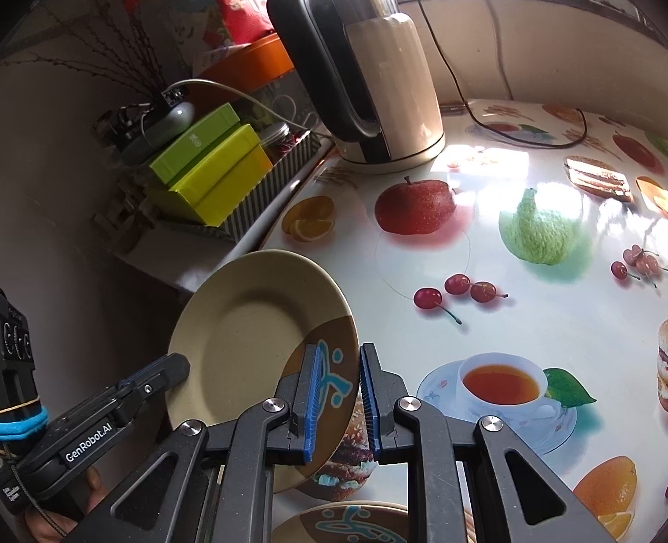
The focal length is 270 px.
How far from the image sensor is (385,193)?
27.7cm

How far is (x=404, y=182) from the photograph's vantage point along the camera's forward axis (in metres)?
0.276

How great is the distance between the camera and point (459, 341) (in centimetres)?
16.1

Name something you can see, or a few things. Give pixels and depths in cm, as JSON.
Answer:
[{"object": "fruit-print table", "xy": [535, 317], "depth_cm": 14.5}]

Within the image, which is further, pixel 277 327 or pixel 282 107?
pixel 282 107

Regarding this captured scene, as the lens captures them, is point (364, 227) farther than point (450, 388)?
Yes

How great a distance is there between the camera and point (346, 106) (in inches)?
7.47

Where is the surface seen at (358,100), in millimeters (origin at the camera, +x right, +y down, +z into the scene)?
(24, -167, 226)

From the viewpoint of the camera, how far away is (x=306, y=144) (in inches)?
15.46

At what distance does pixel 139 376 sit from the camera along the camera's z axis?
0.126 metres

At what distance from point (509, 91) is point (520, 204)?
1.084ft

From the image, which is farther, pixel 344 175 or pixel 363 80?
pixel 344 175

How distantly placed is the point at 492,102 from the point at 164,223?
0.675m

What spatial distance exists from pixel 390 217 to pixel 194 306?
0.619 ft

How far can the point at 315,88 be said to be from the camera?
0.583ft

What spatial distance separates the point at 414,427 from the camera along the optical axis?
6.8 cm

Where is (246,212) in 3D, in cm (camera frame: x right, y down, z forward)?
(-11.5, -7.9, 33.9)

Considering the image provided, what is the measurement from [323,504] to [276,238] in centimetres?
26.4
